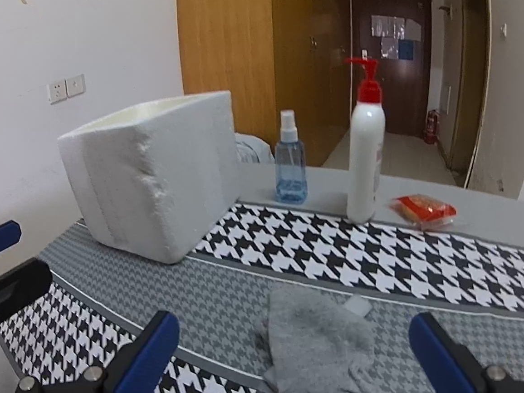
> With a depth crop keeping only points farther than some threshold, which of the white pump bottle at (x=366, y=152) or the grey sock at (x=325, y=361) could be kept while the other is removed?
the white pump bottle
> Which side edge of the frame is the foam box at (x=153, y=179) farthest from: right or left?
right
> If you nudge a selection box from the grey sock at (x=325, y=361) to the red packet at (x=425, y=208) on this image using arrow keys, do you press right or left?
right
> If a robot sorting these two by position mixed up its rule and ordered them right-to-left instead of left-to-right, which comes first, the grey sock at (x=325, y=361) or the red packet at (x=425, y=208)?
the red packet
> Compared with the spot now at the image centre, does the foam box at (x=153, y=179) slip out of the picture earlier or later when the camera turns left?
later
> Would the camera flash's light be weaker by the time it reached the red packet at (x=425, y=208) than at the grey sock at (x=325, y=361)?
yes
